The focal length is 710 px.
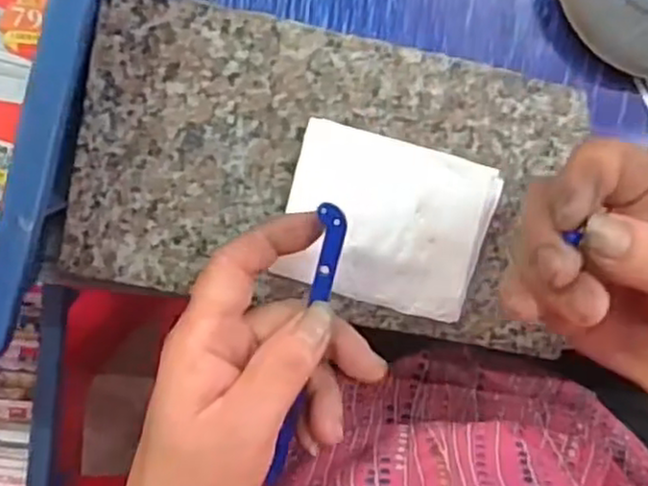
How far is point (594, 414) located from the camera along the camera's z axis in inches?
17.56

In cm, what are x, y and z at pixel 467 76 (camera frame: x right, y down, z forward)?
(6.7, -7.7, 32.3)

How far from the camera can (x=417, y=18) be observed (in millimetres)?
341

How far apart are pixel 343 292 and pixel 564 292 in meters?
0.13

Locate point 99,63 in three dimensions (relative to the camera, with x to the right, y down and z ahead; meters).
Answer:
(-0.101, -0.081, 0.323)

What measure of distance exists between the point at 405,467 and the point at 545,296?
0.13 m

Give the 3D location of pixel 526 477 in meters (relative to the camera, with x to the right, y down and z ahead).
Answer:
(0.092, 0.107, 0.318)

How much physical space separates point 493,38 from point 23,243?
0.764 feet

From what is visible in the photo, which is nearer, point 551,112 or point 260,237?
point 260,237

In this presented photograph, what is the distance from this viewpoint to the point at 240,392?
0.27m

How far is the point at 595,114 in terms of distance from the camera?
1.140 feet

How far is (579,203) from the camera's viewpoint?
219 millimetres

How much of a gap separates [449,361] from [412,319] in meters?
0.13

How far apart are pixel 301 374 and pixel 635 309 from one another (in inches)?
5.17

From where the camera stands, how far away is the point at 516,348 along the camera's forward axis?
0.34 metres

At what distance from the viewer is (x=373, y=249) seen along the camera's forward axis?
1.096 ft

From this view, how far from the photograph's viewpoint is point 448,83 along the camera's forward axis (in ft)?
1.06

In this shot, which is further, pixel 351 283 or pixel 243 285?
pixel 351 283

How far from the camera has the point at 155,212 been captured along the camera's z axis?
335 mm

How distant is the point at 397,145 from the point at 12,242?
16.6 centimetres

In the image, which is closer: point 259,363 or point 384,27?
point 259,363
